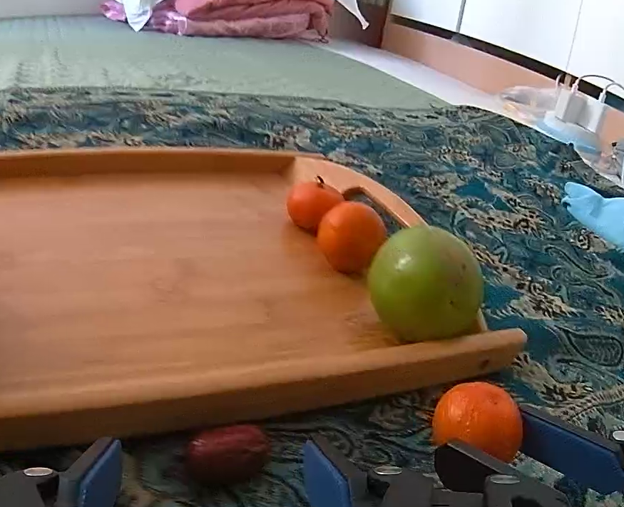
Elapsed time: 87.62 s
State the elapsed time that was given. 87.62 s
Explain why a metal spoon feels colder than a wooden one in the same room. Metal conducts heat away from your hand faster than wood does.
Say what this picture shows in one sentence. A tray holding a green fruit and two orange fruits sits on a patterned cloth, with another orange fruit and a dark red, date-like fruit near gripper fingers in front of it.
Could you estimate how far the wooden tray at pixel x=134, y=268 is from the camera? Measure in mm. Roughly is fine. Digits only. 276
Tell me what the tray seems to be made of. Wood, possibly bamboo
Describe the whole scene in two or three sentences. A light brown tray with three round fruits in its corner rests on a dark teal cloth with a paisley-like pattern. In front of it, an orange fruit and a wrinkled dark red fruit lie close to black and blue gripper fingers. Behind are a pale green surface, folded pink fabric and white cabinet fronts, with white plugs and cables off to the right.
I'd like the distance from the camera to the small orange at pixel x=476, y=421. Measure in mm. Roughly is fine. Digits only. 181
